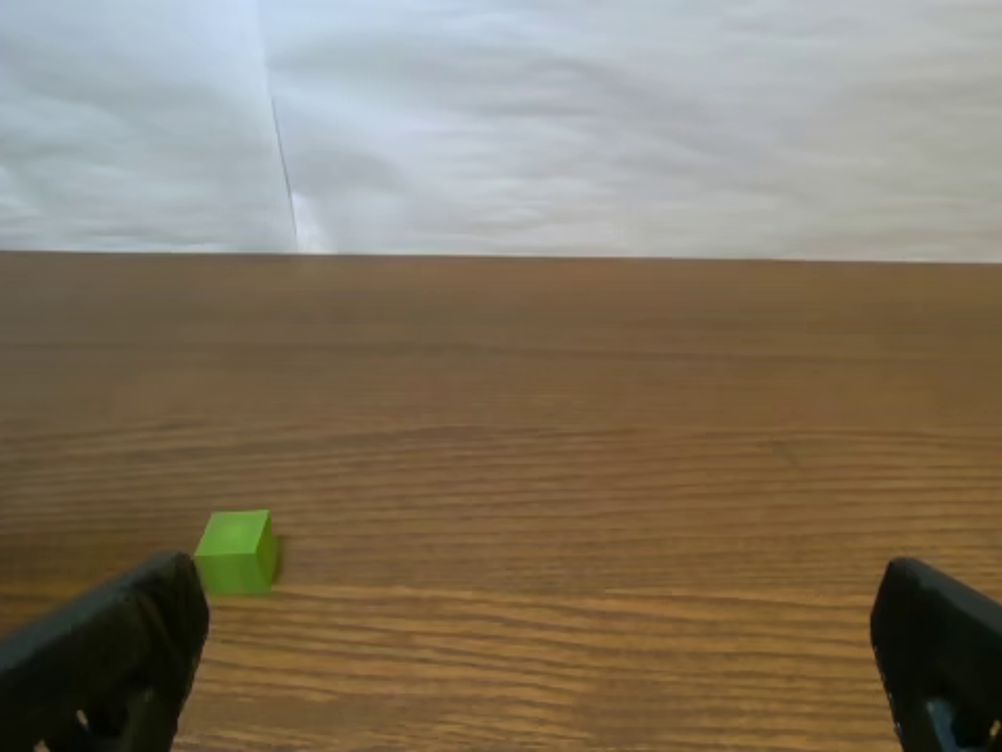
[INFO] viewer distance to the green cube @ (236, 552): 29.4 cm
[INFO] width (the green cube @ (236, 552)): 3.5 cm
